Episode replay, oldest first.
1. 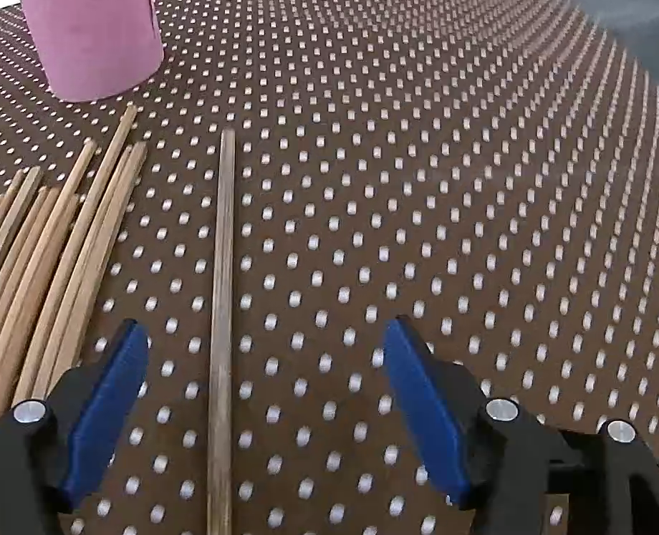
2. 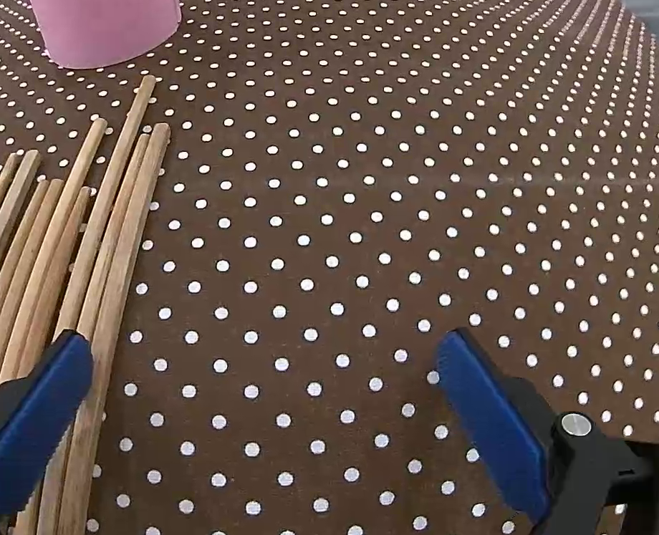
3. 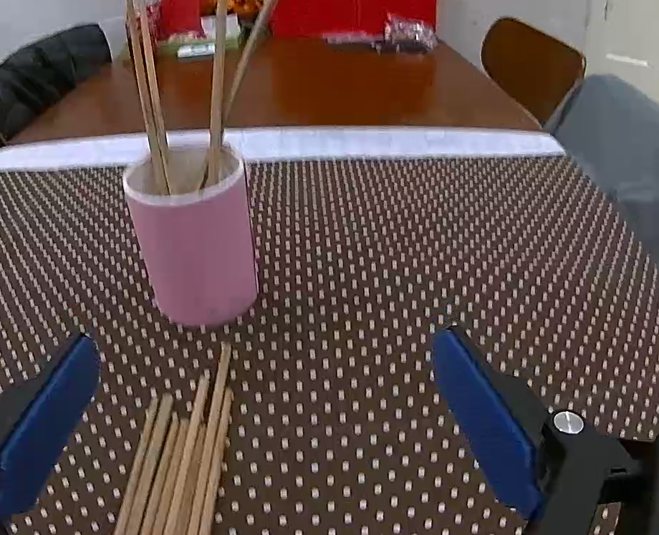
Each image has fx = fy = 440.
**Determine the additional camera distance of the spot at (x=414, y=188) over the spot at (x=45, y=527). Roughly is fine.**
266 millimeters

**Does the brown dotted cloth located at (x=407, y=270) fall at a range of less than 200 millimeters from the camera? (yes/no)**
no

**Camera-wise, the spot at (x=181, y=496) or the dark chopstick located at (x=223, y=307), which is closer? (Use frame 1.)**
the spot at (x=181, y=496)

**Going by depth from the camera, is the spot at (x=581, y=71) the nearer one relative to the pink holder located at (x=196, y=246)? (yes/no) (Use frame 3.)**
no

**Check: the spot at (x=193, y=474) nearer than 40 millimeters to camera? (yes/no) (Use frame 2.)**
no

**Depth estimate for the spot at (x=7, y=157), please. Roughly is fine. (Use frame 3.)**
499 millimeters

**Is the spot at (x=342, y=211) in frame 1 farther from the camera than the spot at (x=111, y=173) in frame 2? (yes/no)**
yes

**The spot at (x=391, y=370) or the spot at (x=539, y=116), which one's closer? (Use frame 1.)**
the spot at (x=391, y=370)

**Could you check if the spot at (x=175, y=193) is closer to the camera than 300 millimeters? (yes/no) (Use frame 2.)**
yes

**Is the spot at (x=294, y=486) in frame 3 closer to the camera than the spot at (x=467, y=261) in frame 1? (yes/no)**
no

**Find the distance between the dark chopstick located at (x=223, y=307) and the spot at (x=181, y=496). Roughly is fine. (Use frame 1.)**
66 millimeters

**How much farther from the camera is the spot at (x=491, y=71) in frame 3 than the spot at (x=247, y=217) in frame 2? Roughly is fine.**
871 millimeters

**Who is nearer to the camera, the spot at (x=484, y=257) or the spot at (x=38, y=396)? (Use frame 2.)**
the spot at (x=38, y=396)

